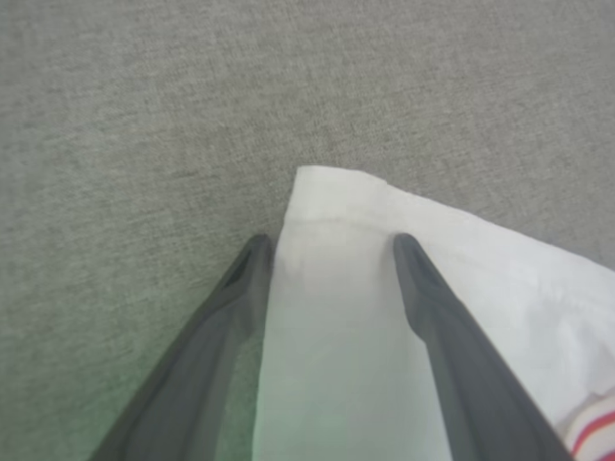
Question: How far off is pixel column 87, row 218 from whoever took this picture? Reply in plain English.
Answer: Maybe 0.103 metres.

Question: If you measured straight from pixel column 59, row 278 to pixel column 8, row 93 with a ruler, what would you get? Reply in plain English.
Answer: I'd say 0.064 metres.

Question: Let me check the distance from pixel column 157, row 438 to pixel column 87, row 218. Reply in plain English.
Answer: Around 0.075 metres.

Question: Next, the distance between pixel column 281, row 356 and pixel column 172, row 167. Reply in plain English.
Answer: It's about 0.071 metres.

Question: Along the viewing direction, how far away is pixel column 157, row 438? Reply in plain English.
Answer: The camera is 0.055 metres from pixel column 157, row 438.

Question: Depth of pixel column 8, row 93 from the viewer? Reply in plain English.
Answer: I'd estimate 0.106 metres.

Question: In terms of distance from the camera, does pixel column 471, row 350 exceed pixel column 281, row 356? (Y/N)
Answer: N.

